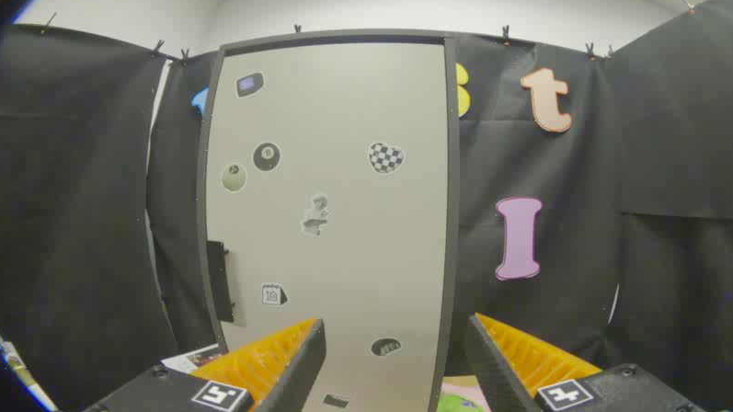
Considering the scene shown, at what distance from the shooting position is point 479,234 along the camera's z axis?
89.6 cm

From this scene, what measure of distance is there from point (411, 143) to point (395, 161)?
3.8cm

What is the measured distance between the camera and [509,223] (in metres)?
0.879

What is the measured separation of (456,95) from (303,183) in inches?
10.44

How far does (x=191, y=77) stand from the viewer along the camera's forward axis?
101.2 centimetres

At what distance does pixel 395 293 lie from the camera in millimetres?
412

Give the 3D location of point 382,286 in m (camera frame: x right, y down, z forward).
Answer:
(0.021, 0.133, 0.413)

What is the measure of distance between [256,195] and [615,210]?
1.099 meters

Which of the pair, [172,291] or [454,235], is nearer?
[454,235]

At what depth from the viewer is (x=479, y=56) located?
0.892 metres

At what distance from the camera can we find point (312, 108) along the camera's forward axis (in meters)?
0.411

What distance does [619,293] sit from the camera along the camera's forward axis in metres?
0.725

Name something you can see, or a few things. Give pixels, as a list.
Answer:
- black cloth wall (701, 174)

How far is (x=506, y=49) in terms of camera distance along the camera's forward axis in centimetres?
87.9

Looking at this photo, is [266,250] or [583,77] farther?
[583,77]

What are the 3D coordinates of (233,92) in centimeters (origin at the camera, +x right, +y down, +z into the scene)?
(-22.5, -21.5, 42.3)

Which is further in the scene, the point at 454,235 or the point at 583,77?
the point at 583,77

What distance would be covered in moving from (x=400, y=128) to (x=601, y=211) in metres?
0.876
